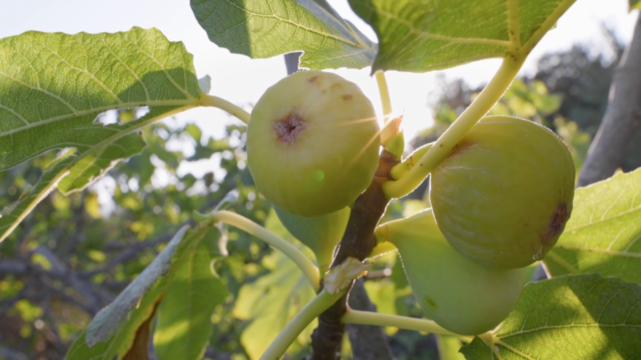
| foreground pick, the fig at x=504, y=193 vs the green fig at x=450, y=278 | The fig. |
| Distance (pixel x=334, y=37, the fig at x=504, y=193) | 3.4 in. |
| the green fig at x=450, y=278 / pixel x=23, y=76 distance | 6.5 in. |
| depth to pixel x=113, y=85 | 10.5 in. |
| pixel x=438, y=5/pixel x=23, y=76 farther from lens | Pixel x=23, y=76. |
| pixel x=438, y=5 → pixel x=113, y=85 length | 5.3 in. |
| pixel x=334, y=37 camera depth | 10.0 in. |
